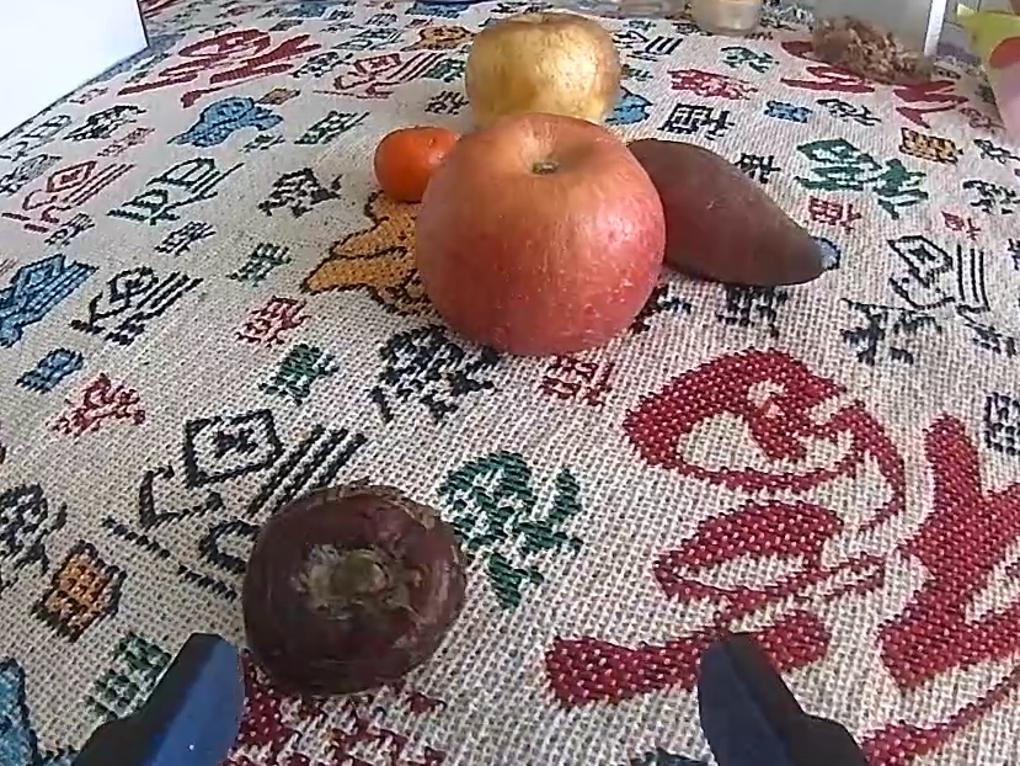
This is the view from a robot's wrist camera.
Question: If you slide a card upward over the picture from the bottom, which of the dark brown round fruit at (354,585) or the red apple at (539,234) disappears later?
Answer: The red apple

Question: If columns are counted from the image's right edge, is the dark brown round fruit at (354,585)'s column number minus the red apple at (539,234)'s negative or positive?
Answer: Positive

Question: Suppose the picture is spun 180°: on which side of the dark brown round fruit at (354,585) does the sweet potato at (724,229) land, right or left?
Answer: Left

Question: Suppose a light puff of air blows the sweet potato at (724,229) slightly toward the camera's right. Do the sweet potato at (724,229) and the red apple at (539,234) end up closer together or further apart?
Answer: Further apart

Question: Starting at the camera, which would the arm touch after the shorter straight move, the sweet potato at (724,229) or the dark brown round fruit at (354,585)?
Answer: The dark brown round fruit

